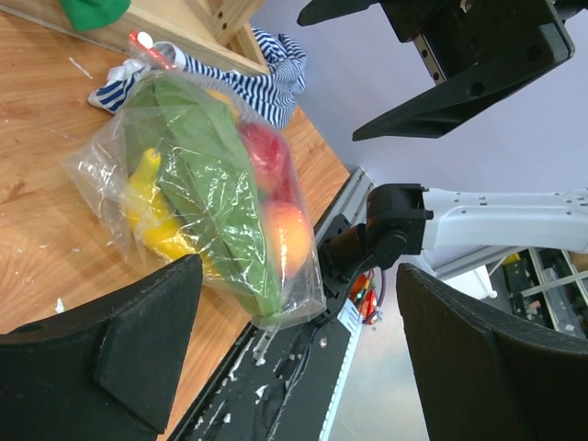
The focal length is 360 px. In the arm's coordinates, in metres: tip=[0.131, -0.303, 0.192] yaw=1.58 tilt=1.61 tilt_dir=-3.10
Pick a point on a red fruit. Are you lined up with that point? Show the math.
Red fruit: at (266, 147)
Where the gripper would land if it went straight down: (114, 376)
Gap right in the picture ≈ 0.030 m
Gap up in the picture ≈ 0.198 m
Picture right, in the arm's axes = (cos(yaw), sin(yaw)) = (cos(1.58), sin(1.58)) = (-0.009, 1.000)
Picture up, in the arm's axes = (-sin(yaw), cos(yaw)) = (-1.000, -0.009)
Move = gap right × picture right + gap up × picture up = 0.030 × (-0.009, 1.000) + 0.198 × (-1.000, -0.009) = (-0.198, 0.028) m
New position = tip + move = (0.131, -0.303) + (-0.198, 0.028) = (-0.067, -0.275) m
Distance to move = √((-0.198)² + 0.028²) = 0.200 m
Lined up (within 0.02 m)? 0.200 ≥ 0.02, so no
